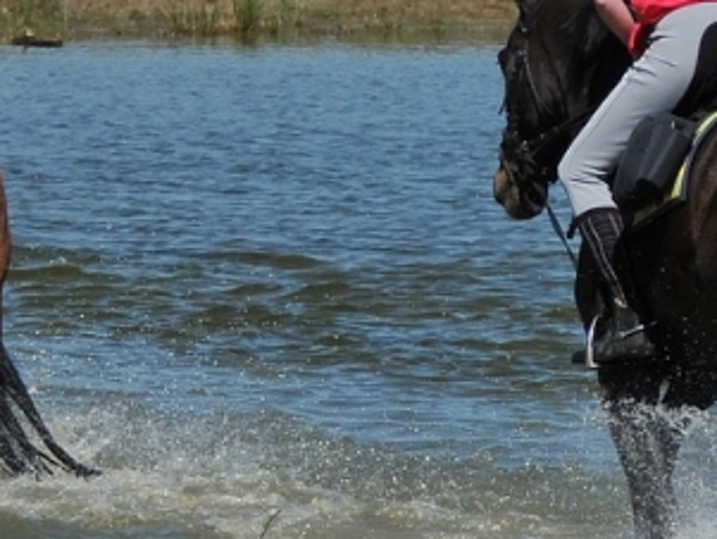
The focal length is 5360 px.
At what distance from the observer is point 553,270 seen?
82.5 ft

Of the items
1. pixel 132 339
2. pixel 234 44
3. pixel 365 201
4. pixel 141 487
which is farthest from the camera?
pixel 234 44

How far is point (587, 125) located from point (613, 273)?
469 mm

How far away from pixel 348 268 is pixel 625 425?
858 centimetres

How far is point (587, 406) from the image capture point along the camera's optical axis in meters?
20.9

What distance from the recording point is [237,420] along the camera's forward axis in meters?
20.3

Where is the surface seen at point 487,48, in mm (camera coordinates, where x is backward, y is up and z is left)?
(-37703, 1550, -905)

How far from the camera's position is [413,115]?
106 ft

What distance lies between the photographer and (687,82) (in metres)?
15.3

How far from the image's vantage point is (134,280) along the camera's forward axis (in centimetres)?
2474

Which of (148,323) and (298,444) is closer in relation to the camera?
(298,444)

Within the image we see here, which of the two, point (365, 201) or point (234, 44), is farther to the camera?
point (234, 44)

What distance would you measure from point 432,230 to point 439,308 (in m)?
2.79

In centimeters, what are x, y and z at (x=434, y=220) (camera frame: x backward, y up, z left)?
(-2680, 24, -38)

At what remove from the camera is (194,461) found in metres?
18.9

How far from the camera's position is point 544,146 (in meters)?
16.6

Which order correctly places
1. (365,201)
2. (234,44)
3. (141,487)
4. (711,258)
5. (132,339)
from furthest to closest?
(234,44) → (365,201) → (132,339) → (141,487) → (711,258)

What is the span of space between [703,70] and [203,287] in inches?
367

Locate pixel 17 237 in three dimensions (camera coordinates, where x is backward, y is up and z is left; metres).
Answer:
(-26.08, 0.16, 1.66)

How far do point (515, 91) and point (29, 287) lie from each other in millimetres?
8204

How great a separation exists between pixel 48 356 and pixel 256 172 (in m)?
6.59

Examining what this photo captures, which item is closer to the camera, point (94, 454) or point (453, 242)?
point (94, 454)

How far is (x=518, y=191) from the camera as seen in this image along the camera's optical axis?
55.6 feet
